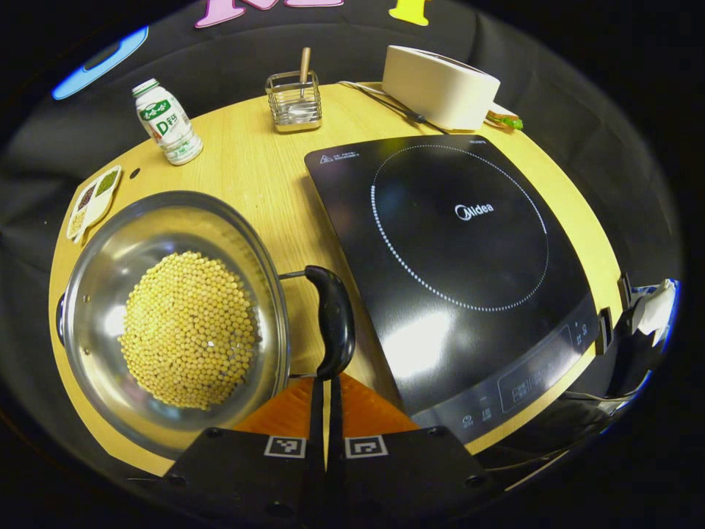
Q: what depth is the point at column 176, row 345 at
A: approx. 172 mm
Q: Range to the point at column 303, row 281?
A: approx. 213 mm
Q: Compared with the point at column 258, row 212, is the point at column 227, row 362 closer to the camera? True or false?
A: true
